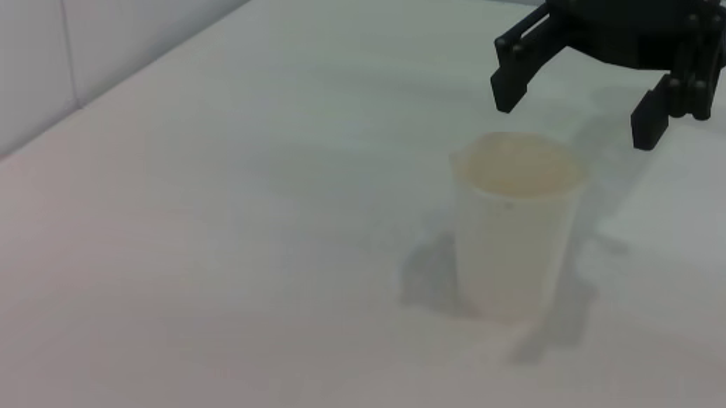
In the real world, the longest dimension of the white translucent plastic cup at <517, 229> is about 3.9 inches.
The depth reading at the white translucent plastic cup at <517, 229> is 16.2 inches.
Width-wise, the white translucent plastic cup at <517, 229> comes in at 2.4 inches.
